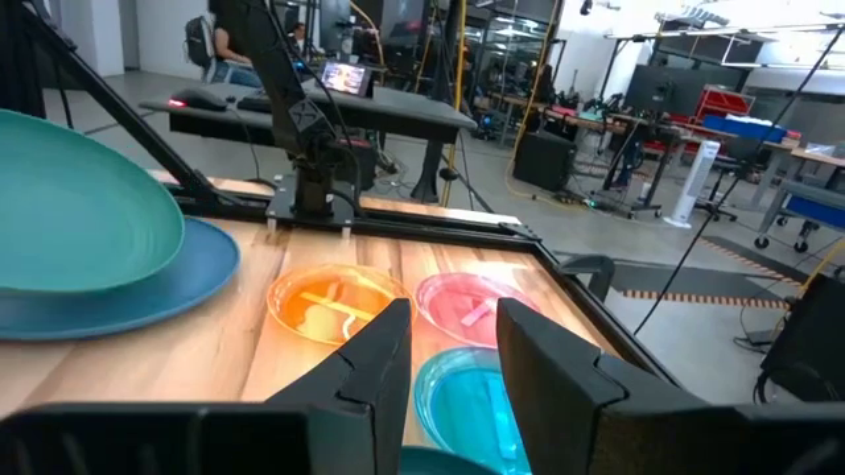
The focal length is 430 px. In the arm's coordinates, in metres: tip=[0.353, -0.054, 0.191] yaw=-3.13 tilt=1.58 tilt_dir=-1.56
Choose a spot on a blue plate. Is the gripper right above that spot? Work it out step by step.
Blue plate: pixel (40, 316)
Going straight down, the gripper lands: below the picture
Gap right in the picture: about -0.297 m
Gap up in the picture: about 0.214 m
Picture right, in the arm's axes = (cos(yaw), sin(yaw)) = (cos(-3.13), sin(-3.13)) = (-1.000, -0.012)
Picture up, in the arm's axes = (-sin(yaw), cos(yaw)) = (0.012, -1.000)
Move = gap right * picture right + gap up * picture up = -0.297 * (-1.000, -0.012) + 0.214 * (0.012, -1.000) = (0.300, -0.210) m
New position = tip + move = (0.353, -0.054) + (0.300, -0.210) = (0.653, -0.264) m
Distance to move = sqrt(0.300^2 + (-0.210)^2) = 0.366 m
Lined up (within 0.02 m)? 0.366 >= 0.02, so no
